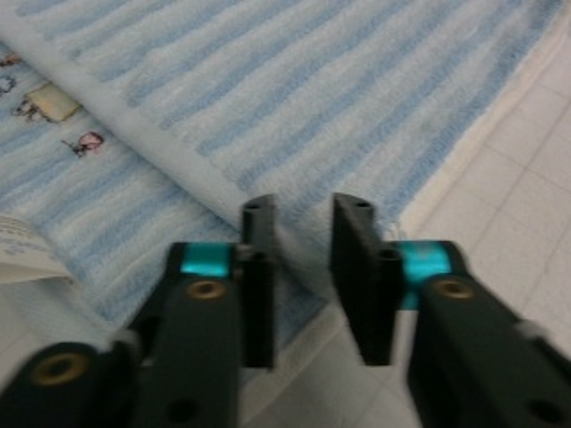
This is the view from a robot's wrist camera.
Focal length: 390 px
Prompt: Let me know the depth of point 41,271. Give it in cm. Number only.
Response: 9.7

Prompt: Which has more distance from the camera: the towel at 288,81 or point 546,24?
Response: point 546,24

Prompt: In the actual world, point 302,116 is how far from the towel at 288,81? Give it in cm. Number only.
Response: 2.0

Prompt: Find the depth of point 90,34. Give it in cm. Number only.
Response: 16.2

Prompt: What's the camera depth reading for point 302,116? Give it in cm. Number only.
Response: 14.7

Prompt: Please report the distance between the lens and point 9,152. Give it in cm. Number only.
Response: 12.8

Prompt: If I'm looking through this camera, how far away is point 264,395? Give it in cm. Number only.
Response: 9.6

